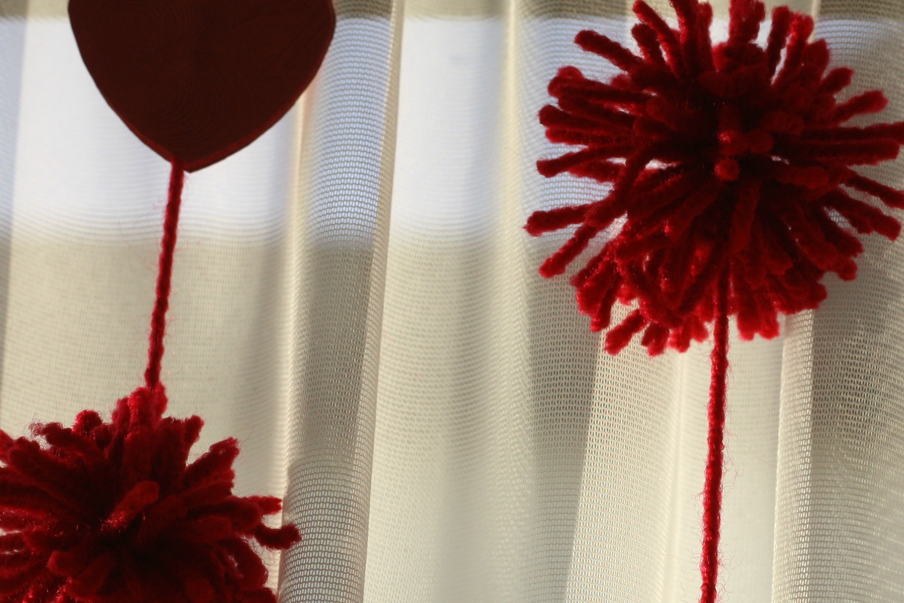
Operator: What depth does the camera see the red yarn pom pom at (x=715, y=171) at? Use cm.
Robot: 40.6 centimeters
Operator: What depth does the camera see pixel (x=33, y=52) at? Use cm.
Robot: 46.2 centimeters
Operator: What depth does the camera see pixel (x=415, y=226) at? Use cm.
Robot: 45.4 centimeters
Operator: What depth does the camera see pixel (x=794, y=454) at? Use cm.
Robot: 42.5 centimeters
Operator: What depth does the camera see pixel (x=696, y=335) at? Use cm.
Robot: 42.2 centimeters
Operator: Length of the straight line joining the red yarn pom pom at (x=715, y=171) and pixel (x=415, y=226)? Use cm.
Robot: 8.9 centimeters
